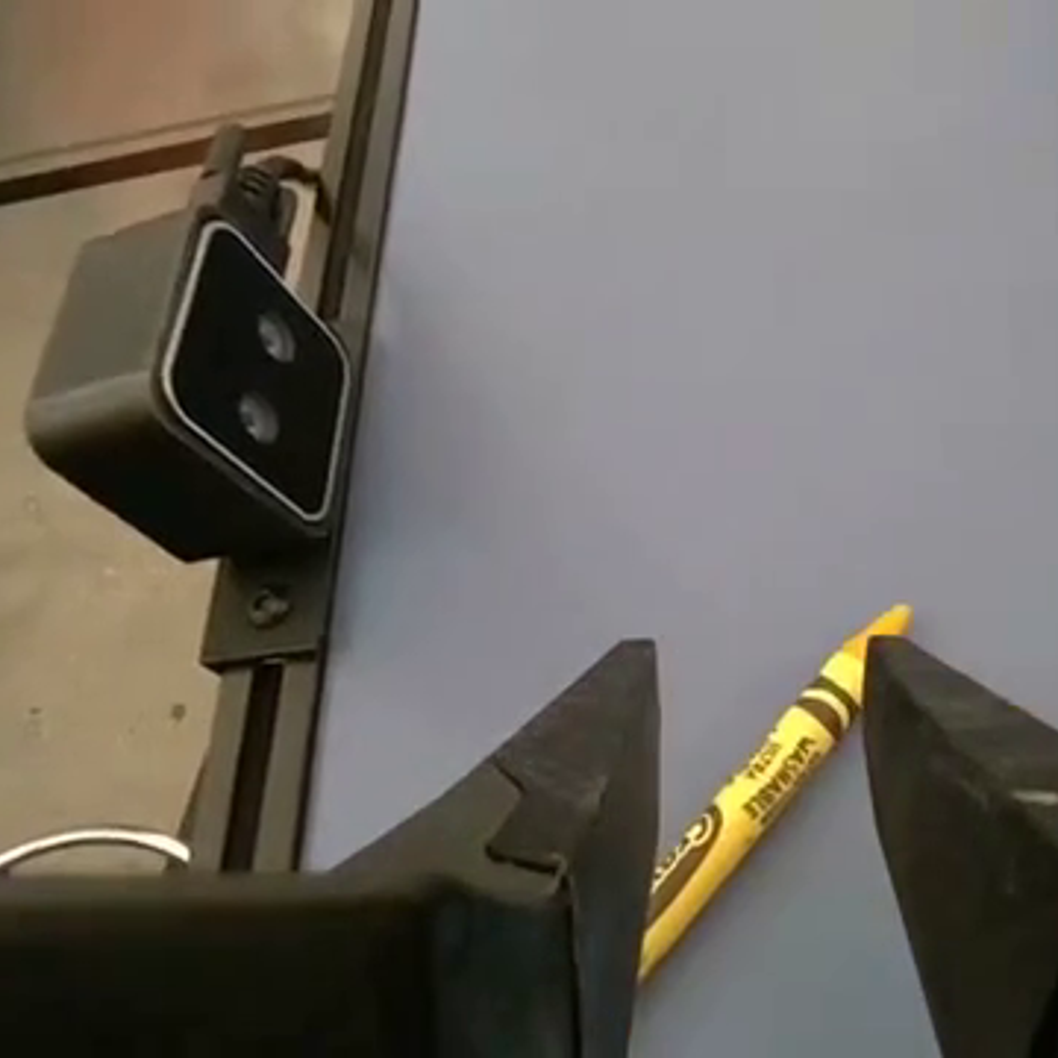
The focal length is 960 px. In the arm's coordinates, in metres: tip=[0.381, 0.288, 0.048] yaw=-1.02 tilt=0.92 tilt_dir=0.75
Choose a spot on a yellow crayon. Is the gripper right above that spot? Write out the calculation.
Yellow crayon: at (762, 792)
Spot straight below the gripper: (813, 784)
Error right in the picture ≈ -0.008 m
Error up in the picture ≈ -0.001 m
Picture right, in the arm's axes = (cos(yaw), sin(yaw)) = (cos(-1.02), sin(-1.02)) = (0.523, -0.852)
Picture up, in the arm's axes = (-sin(yaw), cos(yaw)) = (0.852, 0.523)
Move = error right × picture right + error up × picture up = -0.008 × (0.523, -0.852) + (-0.001) × (0.852, 0.523) = (-0.005, 0.006) m
Target = tip + move = (0.381, 0.288) + (-0.005, 0.006) = (0.376, 0.294) m
Length of the move = √((-0.005)² + 0.006²) = 0.008 m
Lined up (within 0.02 m)? 0.008 < 0.02, so yes
